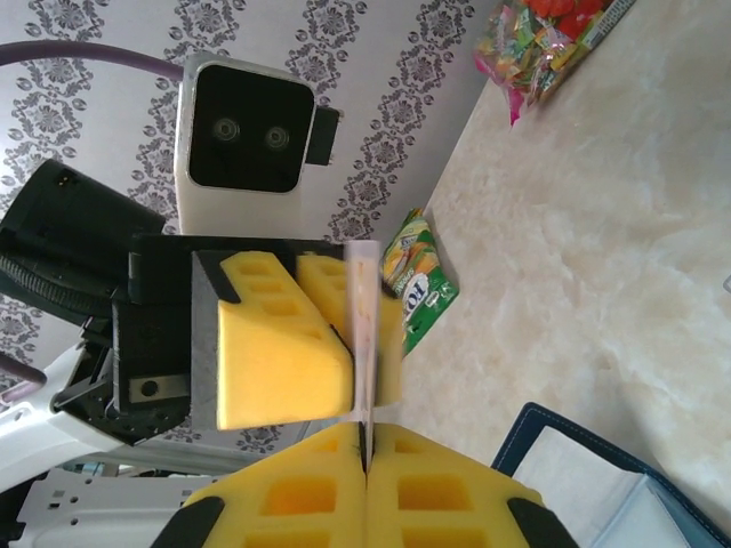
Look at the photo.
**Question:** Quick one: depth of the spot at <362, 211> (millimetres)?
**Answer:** about 675 millimetres

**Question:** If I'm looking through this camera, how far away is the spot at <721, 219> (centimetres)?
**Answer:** about 26.6 centimetres

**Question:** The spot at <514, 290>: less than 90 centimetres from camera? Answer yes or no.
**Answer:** yes

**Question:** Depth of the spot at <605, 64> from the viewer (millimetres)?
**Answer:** about 389 millimetres

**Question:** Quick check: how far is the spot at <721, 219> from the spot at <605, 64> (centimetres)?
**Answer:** about 19.5 centimetres

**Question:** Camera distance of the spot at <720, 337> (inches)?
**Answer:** about 9.8 inches

